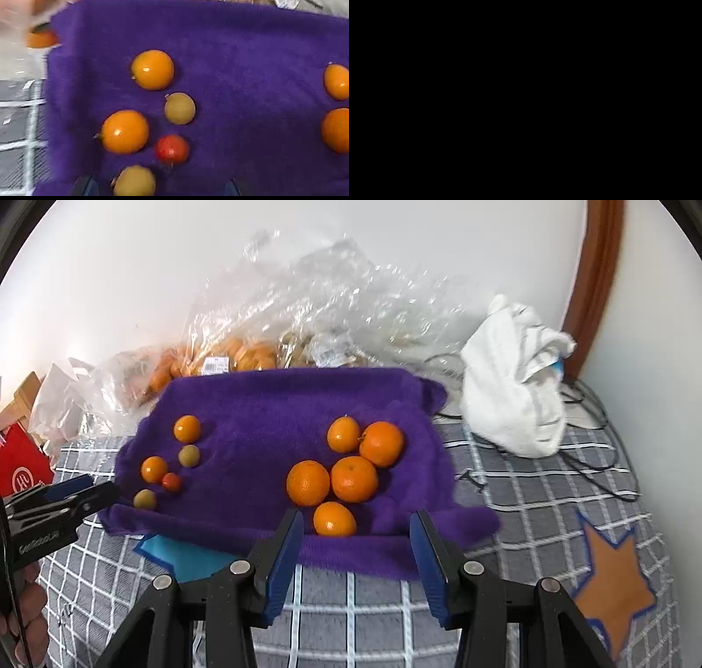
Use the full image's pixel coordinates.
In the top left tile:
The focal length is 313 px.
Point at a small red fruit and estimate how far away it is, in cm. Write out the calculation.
Pixel: (173, 148)
Edge pixels: (155, 149), (189, 149)
Size in the image = 189 - 155 = 34 px
Physical size ~ 2.4 cm
Depth = focal length * physical size / size in the image = 313 * 2.4 / 34 = 22.1 cm
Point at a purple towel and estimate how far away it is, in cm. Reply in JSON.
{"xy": [247, 38], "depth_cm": 32.1}
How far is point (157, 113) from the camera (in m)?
0.254
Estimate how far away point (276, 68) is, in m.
0.302
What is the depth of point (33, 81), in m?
0.257
